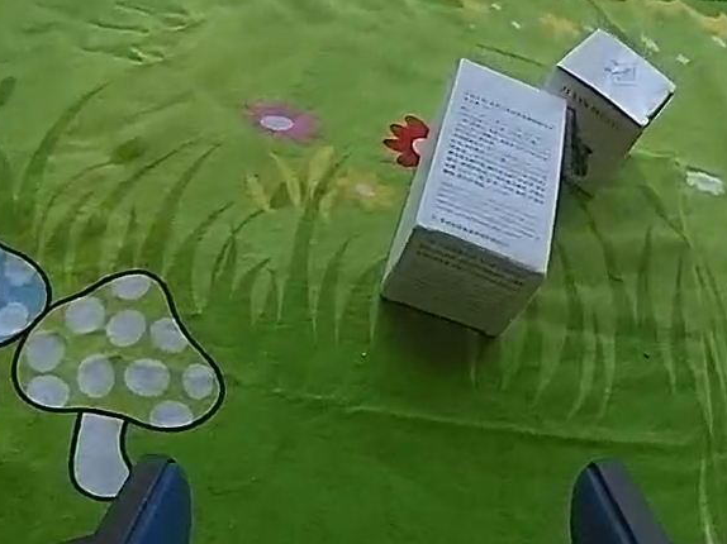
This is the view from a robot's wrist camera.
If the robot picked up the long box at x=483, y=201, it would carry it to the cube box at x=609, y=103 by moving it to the right in the frame.
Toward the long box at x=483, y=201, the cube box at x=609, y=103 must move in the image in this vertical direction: down.
